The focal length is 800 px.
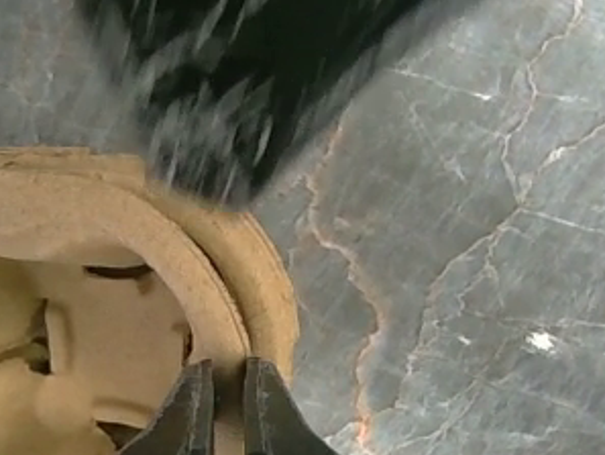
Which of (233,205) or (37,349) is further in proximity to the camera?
(37,349)

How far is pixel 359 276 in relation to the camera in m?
0.235

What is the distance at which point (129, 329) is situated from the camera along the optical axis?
20.4 centimetres

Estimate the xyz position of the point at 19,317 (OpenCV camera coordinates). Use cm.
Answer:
(-7.5, 2.4, 20.5)

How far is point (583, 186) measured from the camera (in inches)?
9.09

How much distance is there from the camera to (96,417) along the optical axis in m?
0.210

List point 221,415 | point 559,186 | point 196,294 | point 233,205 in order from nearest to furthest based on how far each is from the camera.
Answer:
1. point 233,205
2. point 221,415
3. point 196,294
4. point 559,186

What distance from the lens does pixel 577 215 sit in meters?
0.233

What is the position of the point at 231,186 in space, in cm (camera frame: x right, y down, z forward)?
(-0.8, -0.4, 8.8)

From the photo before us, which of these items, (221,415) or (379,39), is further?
(221,415)

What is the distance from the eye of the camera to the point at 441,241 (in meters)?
0.233

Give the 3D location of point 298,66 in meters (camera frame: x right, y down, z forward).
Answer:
(0.000, -0.015, 0.077)

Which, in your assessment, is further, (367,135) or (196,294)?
(367,135)

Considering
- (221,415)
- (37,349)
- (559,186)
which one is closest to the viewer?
(221,415)

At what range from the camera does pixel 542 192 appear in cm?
23.1

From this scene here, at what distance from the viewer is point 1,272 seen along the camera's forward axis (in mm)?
199

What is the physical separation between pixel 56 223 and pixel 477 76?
0.407 feet

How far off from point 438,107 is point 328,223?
0.144ft

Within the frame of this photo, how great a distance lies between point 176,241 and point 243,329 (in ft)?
0.068

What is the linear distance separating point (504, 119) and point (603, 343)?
7.4cm

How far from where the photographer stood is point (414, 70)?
0.222 metres

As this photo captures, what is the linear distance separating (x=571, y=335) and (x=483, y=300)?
0.094 feet

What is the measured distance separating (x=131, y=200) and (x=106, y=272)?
5.8 centimetres
